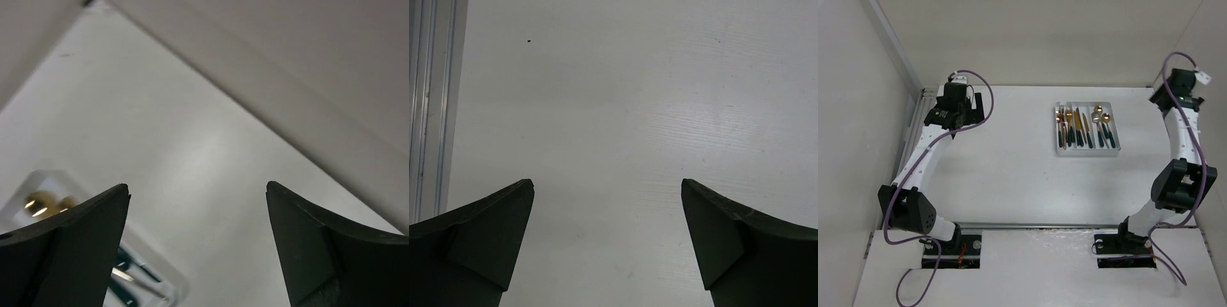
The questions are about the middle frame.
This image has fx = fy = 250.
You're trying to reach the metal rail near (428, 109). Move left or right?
Left

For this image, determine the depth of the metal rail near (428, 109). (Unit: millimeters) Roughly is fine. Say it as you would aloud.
Three hundred seventy-eight millimetres

